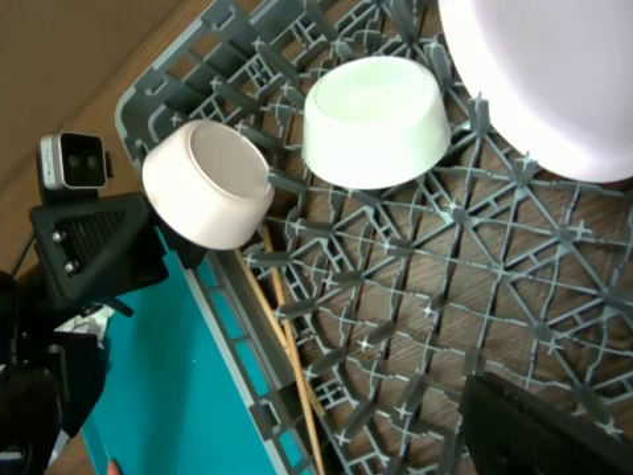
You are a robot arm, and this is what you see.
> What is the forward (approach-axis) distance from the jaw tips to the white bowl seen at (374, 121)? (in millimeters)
246 millimeters
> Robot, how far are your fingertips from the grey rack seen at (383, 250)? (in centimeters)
32.5 centimeters
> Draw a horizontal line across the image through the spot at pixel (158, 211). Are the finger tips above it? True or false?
false
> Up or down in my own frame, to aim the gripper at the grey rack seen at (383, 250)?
down
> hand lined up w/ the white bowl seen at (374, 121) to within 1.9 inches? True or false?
false
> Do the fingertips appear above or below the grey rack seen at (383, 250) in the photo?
below
